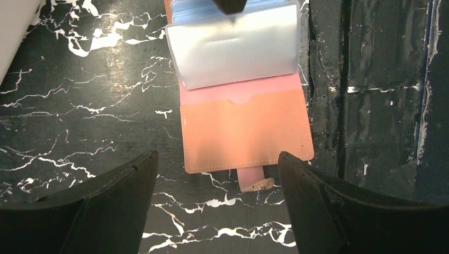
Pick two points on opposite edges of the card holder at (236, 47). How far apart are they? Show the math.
True size ~ 9.5 cm
Opposite edges: (170, 48), (297, 40)
Size in pixels = sqrt((297 - 170)**2 + (48 - 40)**2) = 127 px
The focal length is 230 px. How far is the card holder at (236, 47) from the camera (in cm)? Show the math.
Depth = focal length * true size / size in pixels = 230 * 9.5 / 127 = 17.2 cm
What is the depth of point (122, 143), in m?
0.223
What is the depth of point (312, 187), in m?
0.095
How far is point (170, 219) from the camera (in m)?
0.234
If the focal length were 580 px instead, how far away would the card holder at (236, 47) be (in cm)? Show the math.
Depth = focal length * true size / size in pixels = 580 * 9.5 / 127 = 43.4 cm
